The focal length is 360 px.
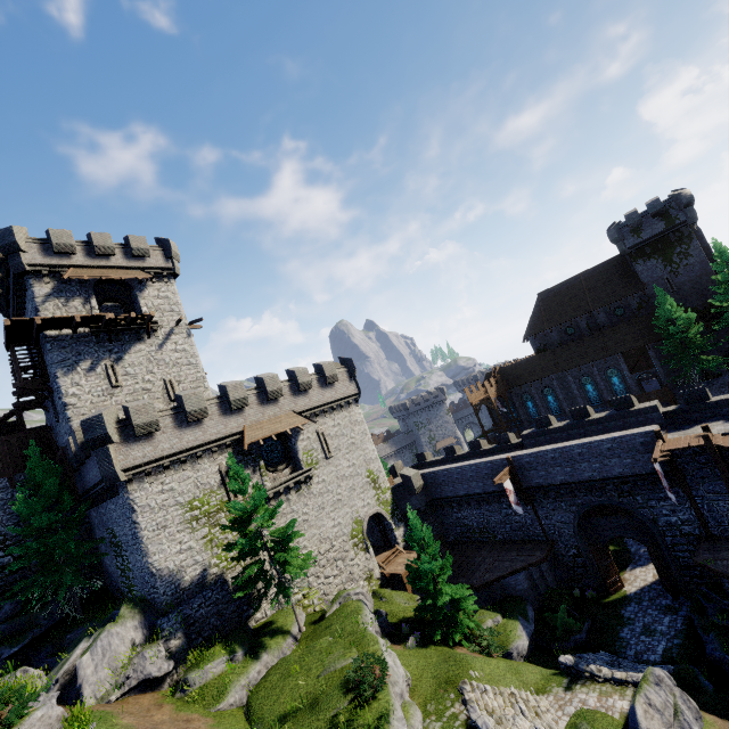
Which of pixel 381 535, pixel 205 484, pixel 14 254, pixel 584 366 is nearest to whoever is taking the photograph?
pixel 205 484

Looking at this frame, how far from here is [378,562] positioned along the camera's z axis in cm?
2980

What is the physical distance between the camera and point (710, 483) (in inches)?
847

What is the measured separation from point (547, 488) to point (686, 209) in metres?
36.1

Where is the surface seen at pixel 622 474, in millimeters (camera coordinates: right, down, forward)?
(16999, 7242, 24016)

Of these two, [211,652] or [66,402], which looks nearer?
[211,652]

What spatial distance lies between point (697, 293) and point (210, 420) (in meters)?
51.8

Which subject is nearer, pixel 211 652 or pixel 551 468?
pixel 211 652

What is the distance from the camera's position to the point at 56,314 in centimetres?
2577

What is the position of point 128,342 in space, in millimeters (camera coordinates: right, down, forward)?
(-18308, -1721, 28234)

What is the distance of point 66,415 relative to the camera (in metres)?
24.3

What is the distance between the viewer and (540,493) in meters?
28.4

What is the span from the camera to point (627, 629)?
22.4 metres

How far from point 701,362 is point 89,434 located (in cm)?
5215

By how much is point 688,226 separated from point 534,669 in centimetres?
4656

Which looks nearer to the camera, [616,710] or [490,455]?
[616,710]

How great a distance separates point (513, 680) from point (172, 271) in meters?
36.9

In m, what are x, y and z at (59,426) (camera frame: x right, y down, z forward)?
(-22.00, 4.48, 26.31)

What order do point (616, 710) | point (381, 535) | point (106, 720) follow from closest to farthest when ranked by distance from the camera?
point (106, 720)
point (616, 710)
point (381, 535)

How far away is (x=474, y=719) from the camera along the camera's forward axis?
15320 millimetres

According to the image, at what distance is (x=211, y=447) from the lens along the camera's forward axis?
24.1 metres

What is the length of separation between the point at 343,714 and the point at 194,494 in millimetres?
14007

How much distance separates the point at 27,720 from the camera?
9.19m
